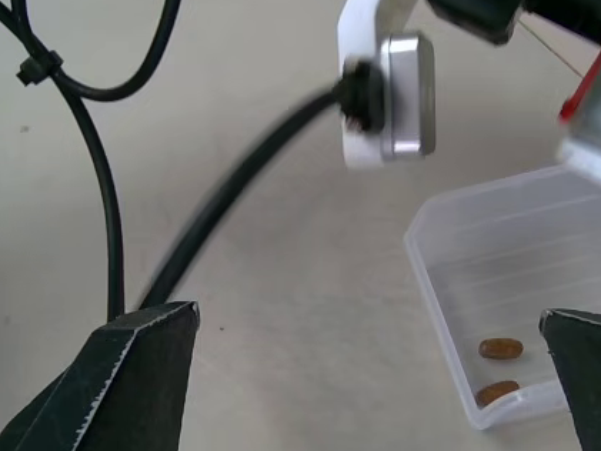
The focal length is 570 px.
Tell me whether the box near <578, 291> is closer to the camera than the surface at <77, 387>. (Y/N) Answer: N
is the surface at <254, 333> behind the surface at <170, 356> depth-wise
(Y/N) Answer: Y
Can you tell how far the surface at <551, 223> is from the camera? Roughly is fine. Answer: Roughly 282 mm from the viewpoint.
